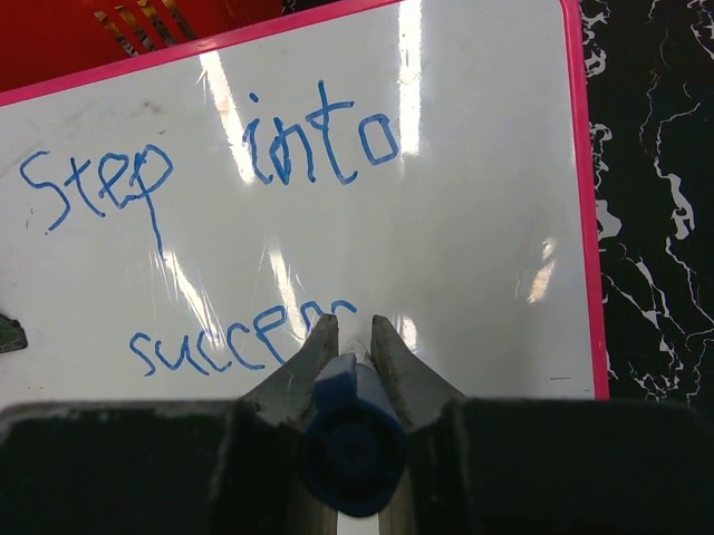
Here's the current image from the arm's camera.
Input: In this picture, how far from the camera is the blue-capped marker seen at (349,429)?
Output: 2.7 in
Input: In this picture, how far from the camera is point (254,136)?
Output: 7.8 in
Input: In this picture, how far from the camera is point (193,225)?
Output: 8.4 in
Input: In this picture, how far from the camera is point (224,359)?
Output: 8.9 in
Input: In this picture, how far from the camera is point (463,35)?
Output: 6.9 in
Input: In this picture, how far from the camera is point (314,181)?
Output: 7.8 in
